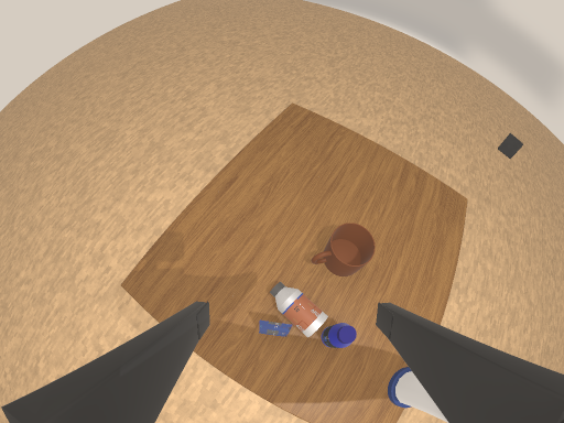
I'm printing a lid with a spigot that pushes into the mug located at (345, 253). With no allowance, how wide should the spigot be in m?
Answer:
0.087 m.
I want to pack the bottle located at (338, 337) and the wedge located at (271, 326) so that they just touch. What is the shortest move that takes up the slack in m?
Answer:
0.067 m.
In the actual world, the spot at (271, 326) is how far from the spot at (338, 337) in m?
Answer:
0.112 m.
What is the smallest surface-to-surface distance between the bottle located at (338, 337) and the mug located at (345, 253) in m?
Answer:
0.104 m.
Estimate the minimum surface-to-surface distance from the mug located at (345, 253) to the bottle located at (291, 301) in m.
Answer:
0.060 m.
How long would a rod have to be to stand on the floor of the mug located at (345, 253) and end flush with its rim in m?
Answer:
0.073 m.
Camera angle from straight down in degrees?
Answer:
30 deg.
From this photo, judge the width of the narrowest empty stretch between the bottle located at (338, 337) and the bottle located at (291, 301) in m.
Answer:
0.016 m.
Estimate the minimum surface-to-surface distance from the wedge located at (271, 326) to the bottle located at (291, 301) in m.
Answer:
0.010 m.
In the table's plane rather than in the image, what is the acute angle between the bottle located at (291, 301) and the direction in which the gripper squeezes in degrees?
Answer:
43 deg.
